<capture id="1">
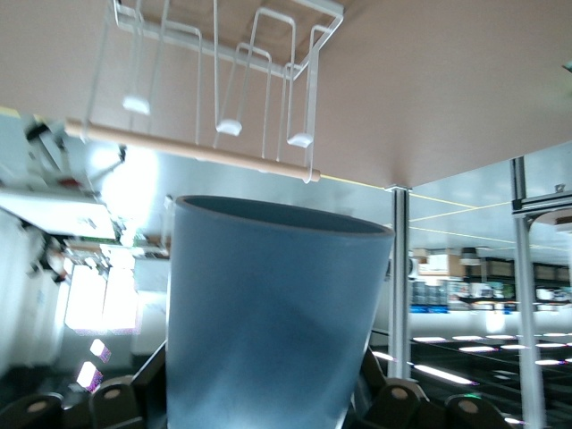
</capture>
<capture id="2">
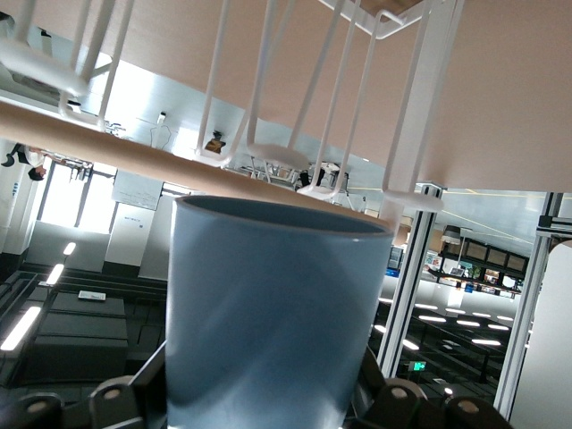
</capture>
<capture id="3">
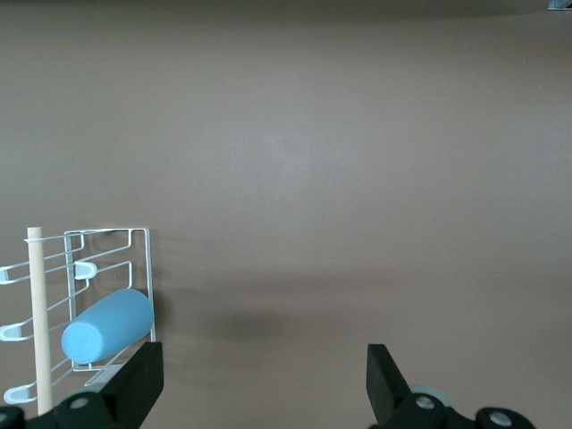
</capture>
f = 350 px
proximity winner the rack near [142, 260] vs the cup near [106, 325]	cup
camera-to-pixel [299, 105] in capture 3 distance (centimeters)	55.7
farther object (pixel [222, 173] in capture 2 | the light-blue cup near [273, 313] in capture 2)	pixel [222, 173] in capture 2
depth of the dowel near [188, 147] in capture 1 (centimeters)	33.4
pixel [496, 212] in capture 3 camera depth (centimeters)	56.9
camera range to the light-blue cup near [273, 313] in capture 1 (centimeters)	9.4
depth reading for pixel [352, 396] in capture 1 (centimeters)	12.3
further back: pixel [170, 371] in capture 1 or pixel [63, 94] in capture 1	pixel [63, 94] in capture 1
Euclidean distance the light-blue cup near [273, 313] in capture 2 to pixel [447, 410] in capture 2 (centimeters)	6.1
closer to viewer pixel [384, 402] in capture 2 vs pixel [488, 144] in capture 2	pixel [384, 402] in capture 2
